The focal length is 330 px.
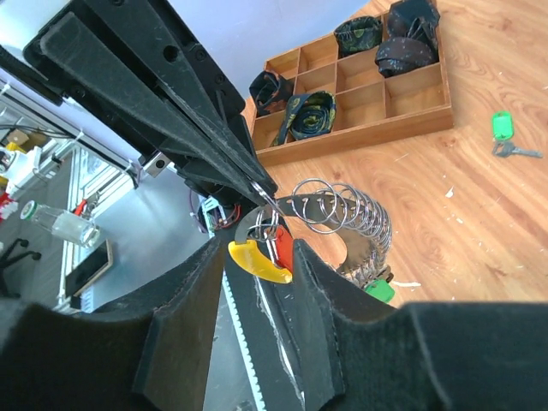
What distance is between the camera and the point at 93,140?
31.09 inches

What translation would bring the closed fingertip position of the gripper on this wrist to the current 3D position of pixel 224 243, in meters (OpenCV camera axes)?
(-0.080, 0.055, 0.470)

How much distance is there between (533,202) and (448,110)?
15.9 centimetres

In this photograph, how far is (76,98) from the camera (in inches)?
6.64

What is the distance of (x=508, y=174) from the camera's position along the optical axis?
1.376 ft

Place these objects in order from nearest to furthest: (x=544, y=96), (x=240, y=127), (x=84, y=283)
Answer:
(x=240, y=127)
(x=544, y=96)
(x=84, y=283)

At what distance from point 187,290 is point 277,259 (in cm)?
10.2

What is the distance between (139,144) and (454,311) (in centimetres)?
20.8

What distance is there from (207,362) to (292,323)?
390 mm

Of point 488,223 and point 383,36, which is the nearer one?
point 488,223

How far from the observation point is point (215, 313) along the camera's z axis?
0.413 ft

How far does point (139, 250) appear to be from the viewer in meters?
0.741

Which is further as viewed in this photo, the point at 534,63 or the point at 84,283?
the point at 84,283

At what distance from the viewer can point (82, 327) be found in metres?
0.042

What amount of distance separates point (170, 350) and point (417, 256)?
1.384 ft

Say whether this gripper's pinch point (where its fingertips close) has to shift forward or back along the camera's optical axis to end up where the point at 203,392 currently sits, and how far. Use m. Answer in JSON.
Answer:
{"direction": "back", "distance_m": 0.043}

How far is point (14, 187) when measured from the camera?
123.5 cm

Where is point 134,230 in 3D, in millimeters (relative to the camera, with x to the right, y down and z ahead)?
(-323, 65, 785)

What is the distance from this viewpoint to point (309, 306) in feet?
0.277

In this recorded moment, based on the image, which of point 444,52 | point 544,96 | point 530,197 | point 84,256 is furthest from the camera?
point 84,256

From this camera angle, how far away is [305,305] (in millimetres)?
96

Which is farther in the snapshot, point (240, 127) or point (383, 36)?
point (383, 36)

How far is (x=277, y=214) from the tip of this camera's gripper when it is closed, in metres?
0.027

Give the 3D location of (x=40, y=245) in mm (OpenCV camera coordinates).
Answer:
(-2004, 364, 2863)

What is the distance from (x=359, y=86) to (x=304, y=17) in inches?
10.72

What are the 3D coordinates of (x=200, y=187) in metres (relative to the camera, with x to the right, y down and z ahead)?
(-0.115, -0.026, 0.542)

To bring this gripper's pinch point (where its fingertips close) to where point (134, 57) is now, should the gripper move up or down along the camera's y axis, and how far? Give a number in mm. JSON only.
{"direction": "up", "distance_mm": 89}
